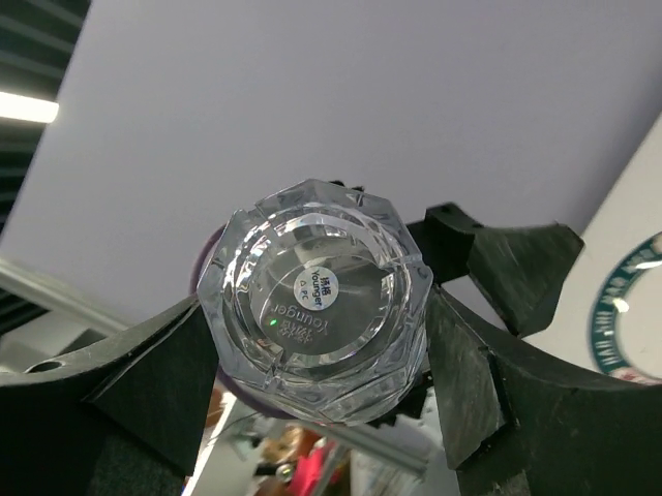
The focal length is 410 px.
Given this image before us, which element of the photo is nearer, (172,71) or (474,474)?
(474,474)

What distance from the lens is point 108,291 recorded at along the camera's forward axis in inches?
28.59

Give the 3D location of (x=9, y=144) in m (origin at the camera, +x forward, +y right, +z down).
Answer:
(2.463, -2.023, -0.626)

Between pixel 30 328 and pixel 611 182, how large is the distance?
397.4 centimetres

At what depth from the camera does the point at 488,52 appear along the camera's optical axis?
2.059 feet

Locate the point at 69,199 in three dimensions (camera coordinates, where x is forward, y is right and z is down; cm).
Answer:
(69.6, -46.7, -8.0)

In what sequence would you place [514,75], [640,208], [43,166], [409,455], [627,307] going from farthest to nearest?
[409,455], [43,166], [514,75], [640,208], [627,307]

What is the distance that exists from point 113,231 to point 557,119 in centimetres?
76.7

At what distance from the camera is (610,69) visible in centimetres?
62.6

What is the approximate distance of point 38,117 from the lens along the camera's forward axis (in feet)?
8.10

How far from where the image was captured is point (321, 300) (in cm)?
11.5

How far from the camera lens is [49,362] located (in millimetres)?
79

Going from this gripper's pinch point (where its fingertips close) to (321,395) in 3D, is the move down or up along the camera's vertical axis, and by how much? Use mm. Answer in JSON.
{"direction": "down", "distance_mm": 24}

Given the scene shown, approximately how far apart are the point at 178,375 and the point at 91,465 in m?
0.03

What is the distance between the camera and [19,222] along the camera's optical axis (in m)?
0.71

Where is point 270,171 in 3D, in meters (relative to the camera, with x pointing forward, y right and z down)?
(0.675, -0.115, -0.125)

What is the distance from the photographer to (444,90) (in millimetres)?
641

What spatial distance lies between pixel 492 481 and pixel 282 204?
0.287ft

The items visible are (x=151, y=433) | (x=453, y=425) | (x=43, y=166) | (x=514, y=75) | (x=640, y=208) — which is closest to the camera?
(x=151, y=433)

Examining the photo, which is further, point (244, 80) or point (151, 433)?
point (244, 80)

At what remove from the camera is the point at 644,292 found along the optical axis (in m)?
0.47

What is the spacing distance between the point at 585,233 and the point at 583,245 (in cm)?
55.7

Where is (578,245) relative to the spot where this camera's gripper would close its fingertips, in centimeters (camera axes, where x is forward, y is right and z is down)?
(1.3, 10.2, -1.9)

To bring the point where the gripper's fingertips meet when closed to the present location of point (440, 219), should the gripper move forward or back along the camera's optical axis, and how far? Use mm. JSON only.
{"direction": "forward", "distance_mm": 107}

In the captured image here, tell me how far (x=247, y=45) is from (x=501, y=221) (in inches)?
19.73

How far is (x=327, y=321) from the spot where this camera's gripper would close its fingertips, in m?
0.04

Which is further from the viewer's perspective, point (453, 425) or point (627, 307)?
point (627, 307)
